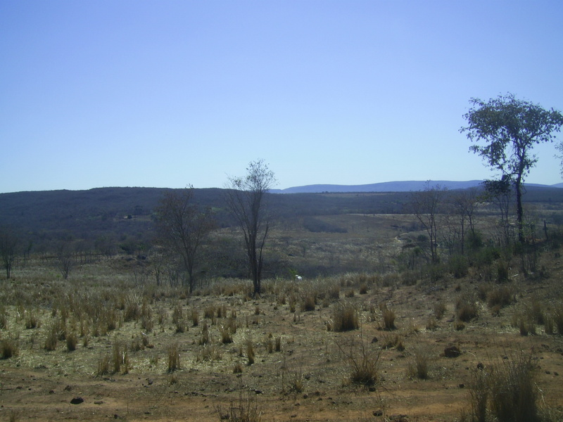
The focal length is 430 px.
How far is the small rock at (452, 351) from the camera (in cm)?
725.0
